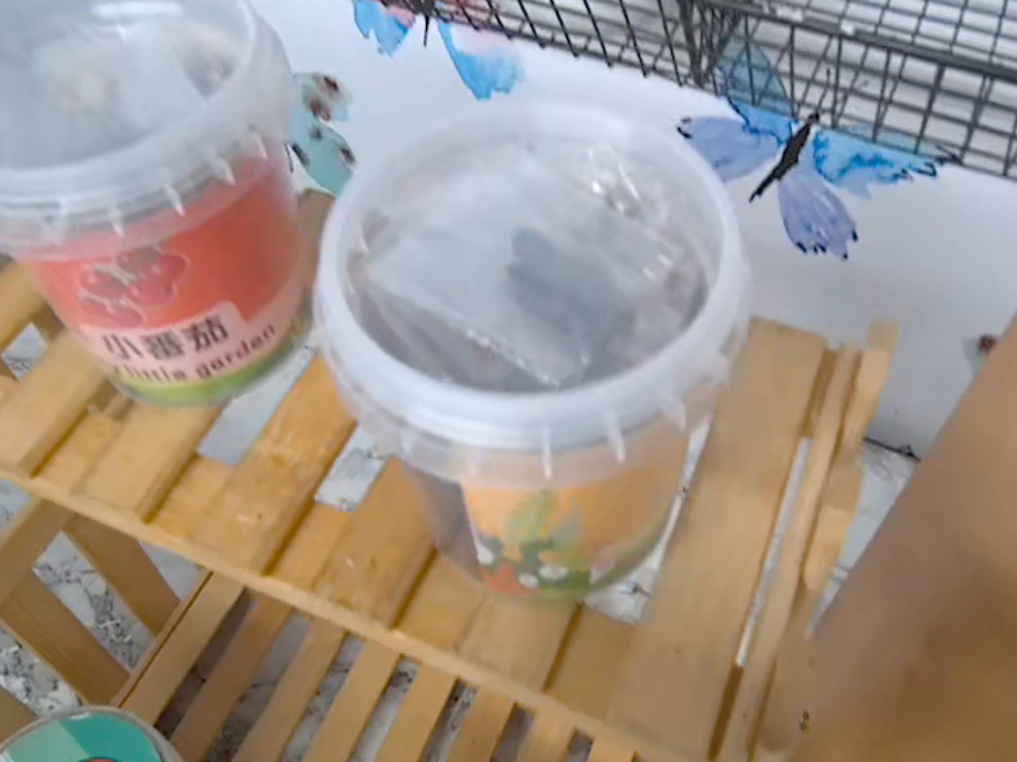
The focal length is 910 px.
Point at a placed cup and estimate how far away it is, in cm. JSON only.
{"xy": [96, 106], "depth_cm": 16.9}
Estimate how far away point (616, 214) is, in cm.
15.3
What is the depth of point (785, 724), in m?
0.166
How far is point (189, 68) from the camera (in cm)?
17.4
